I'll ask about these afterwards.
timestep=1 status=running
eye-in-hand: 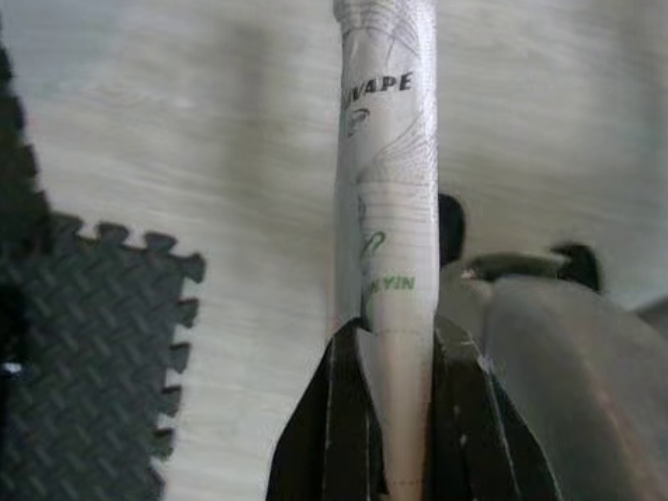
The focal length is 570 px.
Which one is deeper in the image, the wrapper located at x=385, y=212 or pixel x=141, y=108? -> Pixel x=141, y=108.
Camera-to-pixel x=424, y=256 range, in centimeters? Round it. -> About 10 cm.
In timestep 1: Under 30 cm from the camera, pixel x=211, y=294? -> No.
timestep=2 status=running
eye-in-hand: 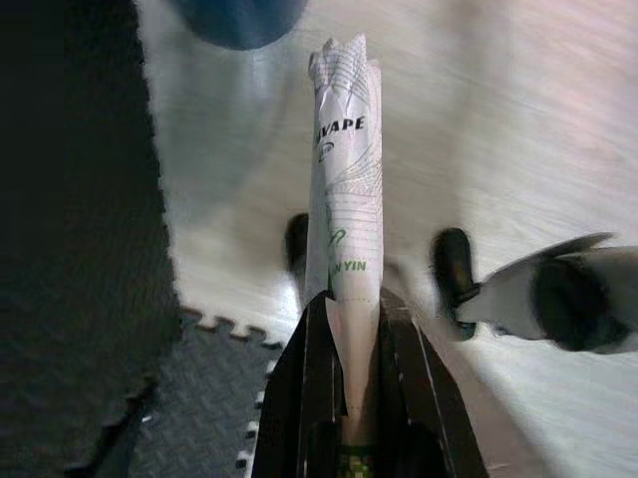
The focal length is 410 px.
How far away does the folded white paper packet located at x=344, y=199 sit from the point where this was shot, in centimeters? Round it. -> Roughly 10 cm.
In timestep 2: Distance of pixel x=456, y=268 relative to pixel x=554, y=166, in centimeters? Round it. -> Estimated: 28 cm.
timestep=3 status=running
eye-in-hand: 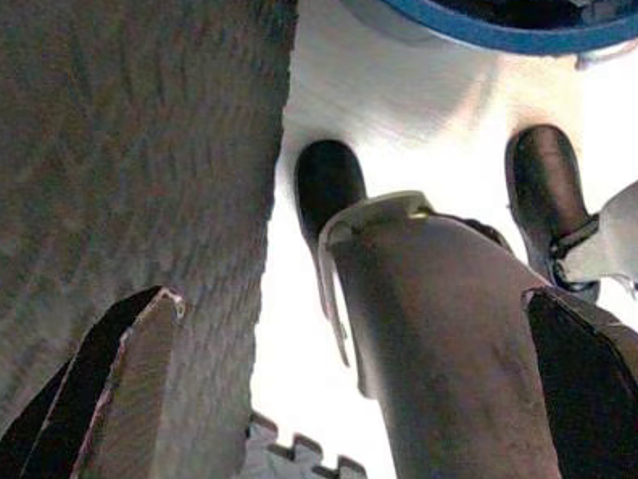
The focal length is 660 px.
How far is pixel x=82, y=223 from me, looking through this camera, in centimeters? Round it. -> Looks like 19 cm.
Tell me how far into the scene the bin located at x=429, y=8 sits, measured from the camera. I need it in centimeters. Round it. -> Roughly 37 cm.
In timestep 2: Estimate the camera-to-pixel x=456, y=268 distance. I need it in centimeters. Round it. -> Looks like 64 cm.
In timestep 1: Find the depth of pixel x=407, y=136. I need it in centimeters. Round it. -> Pixel x=407, y=136 sits about 12 cm away.
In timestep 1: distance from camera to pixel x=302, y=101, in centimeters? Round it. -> It's 64 cm away.
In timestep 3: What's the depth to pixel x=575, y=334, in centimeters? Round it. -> 10 cm, roughly.
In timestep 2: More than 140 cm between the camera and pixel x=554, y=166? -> No.
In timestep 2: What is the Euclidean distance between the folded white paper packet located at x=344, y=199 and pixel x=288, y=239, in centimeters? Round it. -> Just about 58 cm.
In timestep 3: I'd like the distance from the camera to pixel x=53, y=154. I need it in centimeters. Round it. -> It's roughly 17 cm from the lens.
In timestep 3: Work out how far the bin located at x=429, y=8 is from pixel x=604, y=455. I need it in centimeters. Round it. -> Somewhere around 32 cm.
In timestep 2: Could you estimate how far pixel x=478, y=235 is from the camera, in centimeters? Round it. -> I'd estimate 71 cm.
